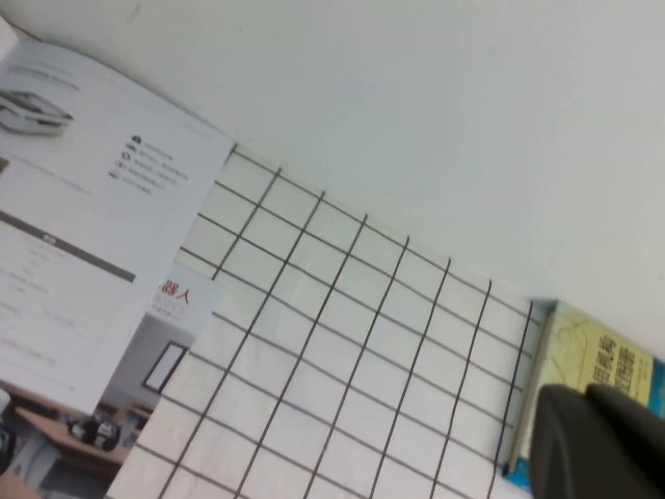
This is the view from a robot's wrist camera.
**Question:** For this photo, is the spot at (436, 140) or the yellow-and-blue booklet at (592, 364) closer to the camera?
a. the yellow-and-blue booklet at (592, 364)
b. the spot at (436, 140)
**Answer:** b

